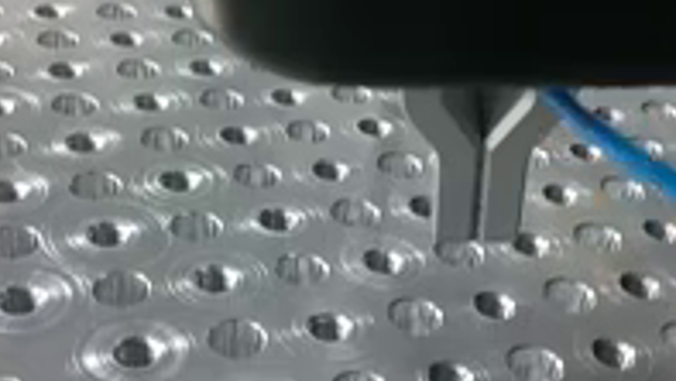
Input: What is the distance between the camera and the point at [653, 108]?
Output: 23.9 cm
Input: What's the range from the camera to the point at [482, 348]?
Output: 15.9 cm
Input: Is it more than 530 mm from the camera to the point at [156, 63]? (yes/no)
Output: no
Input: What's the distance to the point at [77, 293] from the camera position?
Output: 15.8 cm
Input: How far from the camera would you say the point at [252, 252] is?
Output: 17.2 cm
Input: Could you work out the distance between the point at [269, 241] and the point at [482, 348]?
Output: 4.0 cm
